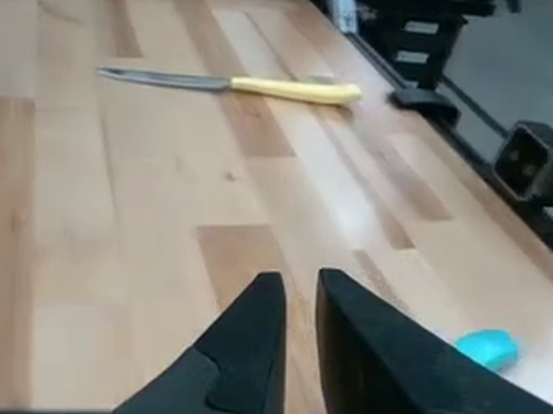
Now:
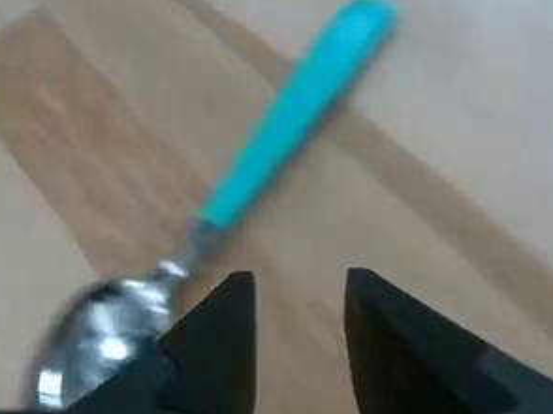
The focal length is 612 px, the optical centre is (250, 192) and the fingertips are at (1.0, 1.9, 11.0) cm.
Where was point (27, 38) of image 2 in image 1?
[254, 238]
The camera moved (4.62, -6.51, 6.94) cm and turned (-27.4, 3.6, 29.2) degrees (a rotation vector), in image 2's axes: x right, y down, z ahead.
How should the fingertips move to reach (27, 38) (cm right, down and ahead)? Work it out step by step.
Same point in image 1: (254, 238)
Lens distortion: small
With the camera's turn undone = (254, 238) rotated by (27.4, -3.6, -29.2) degrees = (160, -54)
Shift in x = 160 - 27 = 133 px
Pixels from centre = 160 - 250 = -90 px
Depth = (focal length * move right - pixels from centre * move ahead) / shift = (612 * 4.62 - (-90) * 6.94) / 133 = (2827.44 - (-624.6)) / 133 = 3452.04 / 133 = 26.0 cm
Right of the camera = (x - centre x) * depth / focal length = (27 - 250) * 26.0 / 612 = -9.5 cm
Down from the camera = (y - centre y) * depth / focal length = (38 - 192) * 26.0 / 612 = -6.5 cm
Offset = (right, down, depth) - fingertips = (-9.5, -6.5, 26.0) - (1.0, 1.9, 11.0) = (-10.5, -8.4, 15.0) cm
Between the fingers? no
